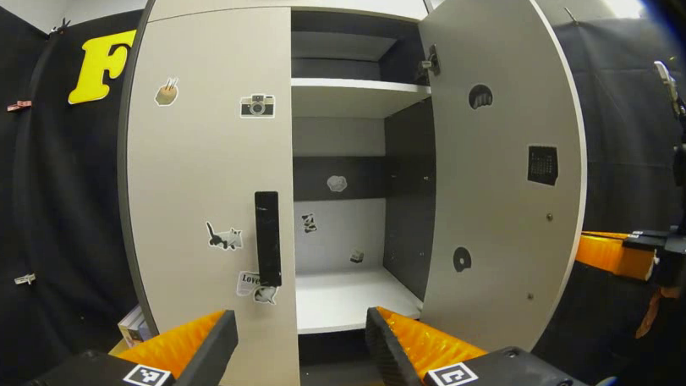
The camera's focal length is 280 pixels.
**If I'm looking through this camera, how far away is the point at [208, 50] (millimeters)? Format: JSON**
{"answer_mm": 326}

**Along the optical axis, what's the offset from the point at [214, 253] to the point at [316, 371] (millimeters)? Format: JSON**
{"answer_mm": 173}

**Between the point at [299, 5] and the point at [402, 338], which is nearer the lens? Format: JSON**
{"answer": "point at [402, 338]"}

**What is the depth value of the point at [402, 336] (millimeters)? Format: JSON**
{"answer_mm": 112}

**What's the spatial distance between the point at [316, 371] and the point at [402, 338] (millimeters)? Format: JSON**
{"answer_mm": 602}

**200 mm — is the point at [158, 135] closer than that to the camera? Format: JSON**
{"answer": false}

**Quick check: how far is the point at [214, 253] from the point at [299, 5] (millimeters)? Format: JSON**
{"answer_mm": 476}

